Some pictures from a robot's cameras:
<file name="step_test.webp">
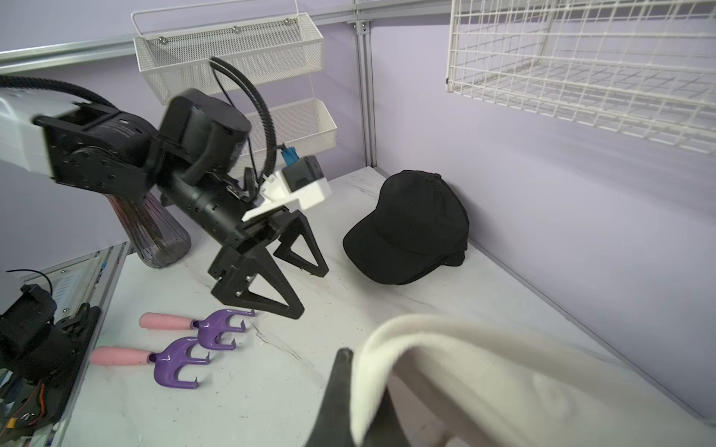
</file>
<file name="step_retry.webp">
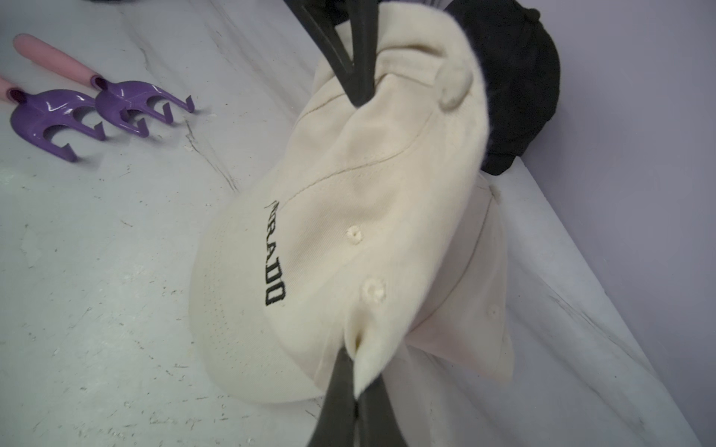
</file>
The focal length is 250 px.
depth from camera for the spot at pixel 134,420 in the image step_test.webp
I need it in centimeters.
Around 35.0 cm
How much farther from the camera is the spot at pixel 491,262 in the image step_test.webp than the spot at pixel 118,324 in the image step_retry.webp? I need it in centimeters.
29.4 cm
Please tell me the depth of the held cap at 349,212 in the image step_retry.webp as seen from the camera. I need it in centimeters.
Around 12.2 cm
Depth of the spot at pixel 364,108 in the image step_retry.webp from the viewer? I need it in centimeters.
Around 12.6 cm
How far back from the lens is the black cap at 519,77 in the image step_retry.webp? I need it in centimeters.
Around 25.0 cm
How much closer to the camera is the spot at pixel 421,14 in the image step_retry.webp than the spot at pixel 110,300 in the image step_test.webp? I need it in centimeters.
40.8 cm
